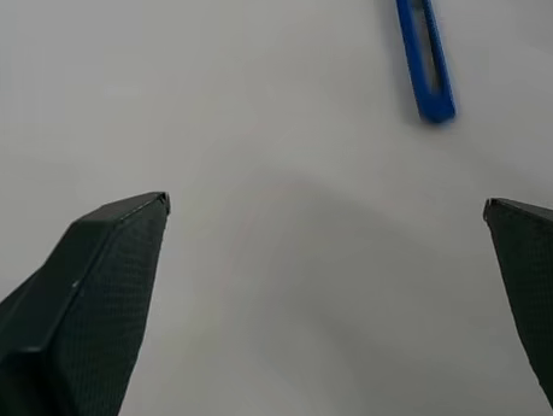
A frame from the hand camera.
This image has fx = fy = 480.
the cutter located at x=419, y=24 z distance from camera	19.7 cm
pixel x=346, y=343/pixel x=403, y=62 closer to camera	pixel x=346, y=343
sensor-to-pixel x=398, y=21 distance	19.7 cm
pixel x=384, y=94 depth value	17.6 cm
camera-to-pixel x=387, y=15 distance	19.9 cm
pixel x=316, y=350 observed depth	11.9 cm
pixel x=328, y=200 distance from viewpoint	14.9 cm
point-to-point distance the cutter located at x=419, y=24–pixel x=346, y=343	14.3 cm
